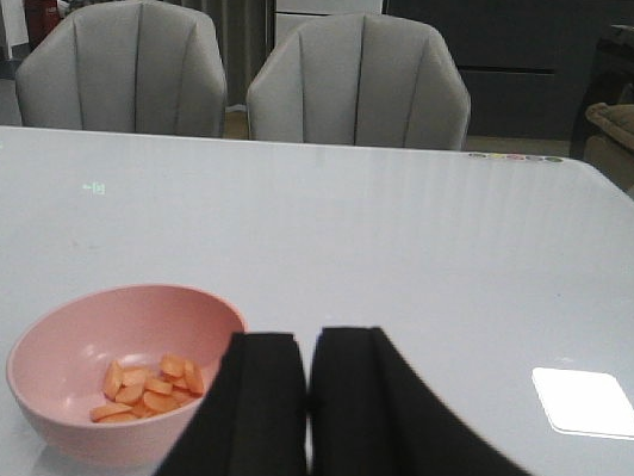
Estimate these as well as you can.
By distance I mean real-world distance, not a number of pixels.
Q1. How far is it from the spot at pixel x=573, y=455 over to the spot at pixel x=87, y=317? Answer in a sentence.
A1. The distance of the spot at pixel x=573, y=455 from the spot at pixel x=87, y=317 is about 31.1 cm.

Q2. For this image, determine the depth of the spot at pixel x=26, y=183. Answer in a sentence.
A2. The camera is separated from the spot at pixel x=26, y=183 by 71.4 cm.

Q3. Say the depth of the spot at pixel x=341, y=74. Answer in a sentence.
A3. The z-distance from the camera to the spot at pixel x=341, y=74 is 131.3 cm.

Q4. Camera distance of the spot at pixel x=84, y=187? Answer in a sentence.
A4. Along the camera's viewing axis, the spot at pixel x=84, y=187 is 70.9 cm out.

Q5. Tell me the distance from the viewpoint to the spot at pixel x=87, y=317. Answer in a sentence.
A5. From the lens, the spot at pixel x=87, y=317 is about 38.1 cm away.

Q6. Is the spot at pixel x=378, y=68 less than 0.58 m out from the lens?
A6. no

